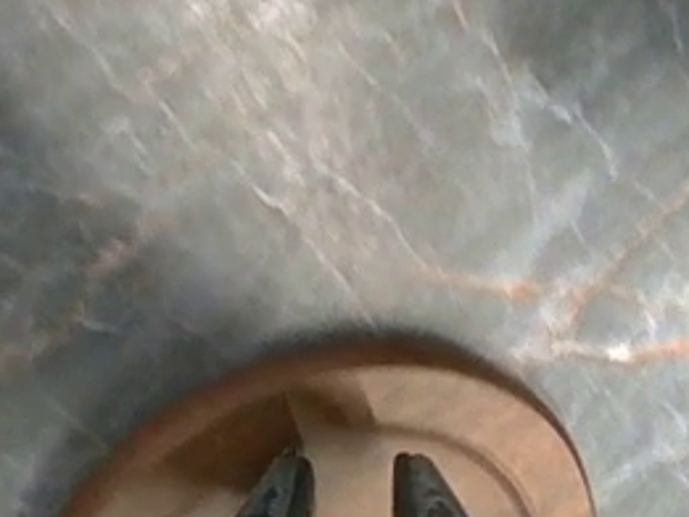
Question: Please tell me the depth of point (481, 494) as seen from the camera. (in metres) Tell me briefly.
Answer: In this image, the depth of point (481, 494) is roughly 0.166 metres.

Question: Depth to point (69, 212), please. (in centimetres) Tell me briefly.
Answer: The z-distance from the camera to point (69, 212) is 13.2 centimetres.

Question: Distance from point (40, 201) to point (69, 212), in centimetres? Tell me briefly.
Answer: In the real scene, point (69, 212) and point (40, 201) are separated by 0.3 centimetres, point to point.

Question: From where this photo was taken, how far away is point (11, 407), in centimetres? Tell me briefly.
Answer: The distance between the lens and point (11, 407) is 13.8 centimetres.

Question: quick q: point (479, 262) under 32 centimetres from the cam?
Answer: Yes

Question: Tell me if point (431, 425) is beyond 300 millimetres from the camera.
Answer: No

